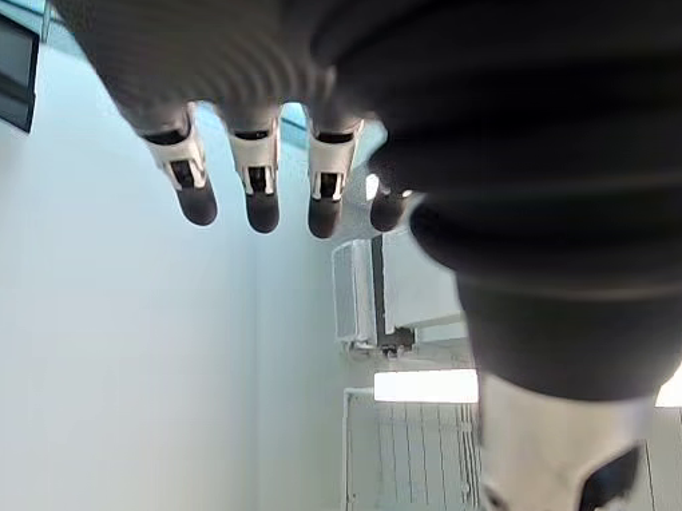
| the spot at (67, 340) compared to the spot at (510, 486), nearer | spot at (510, 486) |
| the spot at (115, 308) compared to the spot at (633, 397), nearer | spot at (633, 397) |
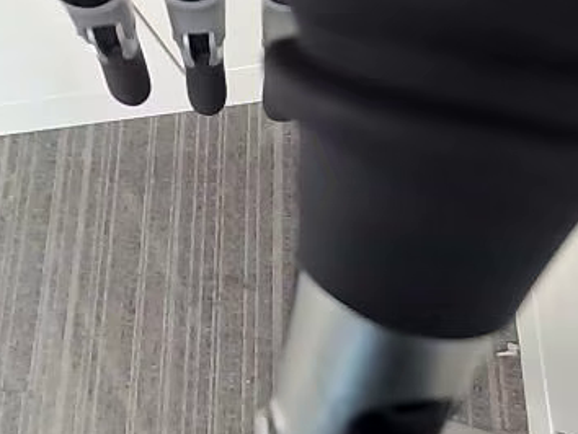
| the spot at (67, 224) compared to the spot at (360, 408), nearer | spot at (360, 408) |
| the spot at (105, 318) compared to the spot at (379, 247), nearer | spot at (379, 247) |
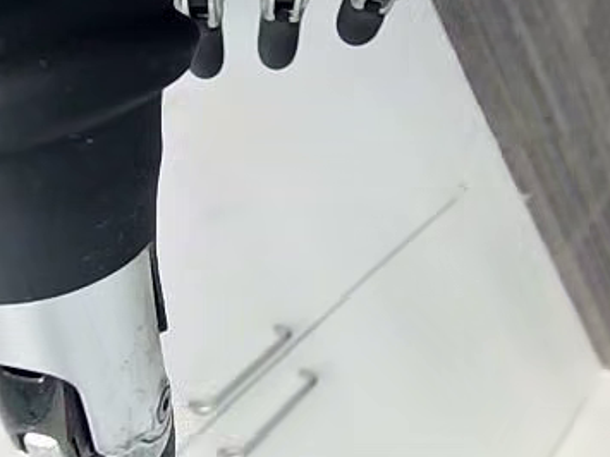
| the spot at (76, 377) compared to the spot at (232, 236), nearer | spot at (76, 377) |
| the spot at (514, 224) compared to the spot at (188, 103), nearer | spot at (188, 103) |
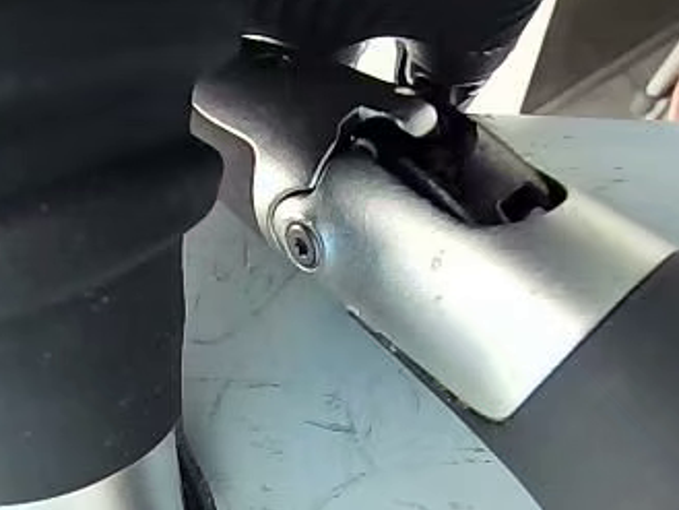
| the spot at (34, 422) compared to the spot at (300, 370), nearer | spot at (34, 422) |
